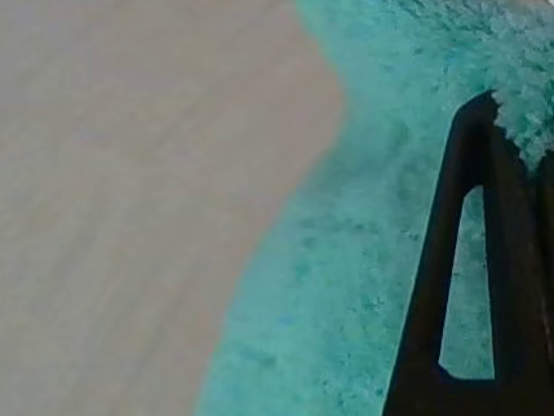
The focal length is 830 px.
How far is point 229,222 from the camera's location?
1.181 ft

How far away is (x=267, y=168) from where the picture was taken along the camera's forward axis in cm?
37.1

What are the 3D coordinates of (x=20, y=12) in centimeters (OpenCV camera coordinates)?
(-11.6, -9.1, 41.3)

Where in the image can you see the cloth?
(358, 299)

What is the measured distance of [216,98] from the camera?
0.389 metres

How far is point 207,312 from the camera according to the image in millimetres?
342

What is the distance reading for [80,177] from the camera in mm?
372

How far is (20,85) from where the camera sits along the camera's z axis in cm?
39.3

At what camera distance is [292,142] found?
374mm

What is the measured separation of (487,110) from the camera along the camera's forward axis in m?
0.114

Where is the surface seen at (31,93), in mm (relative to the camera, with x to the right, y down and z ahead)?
(-104, -51, 391)
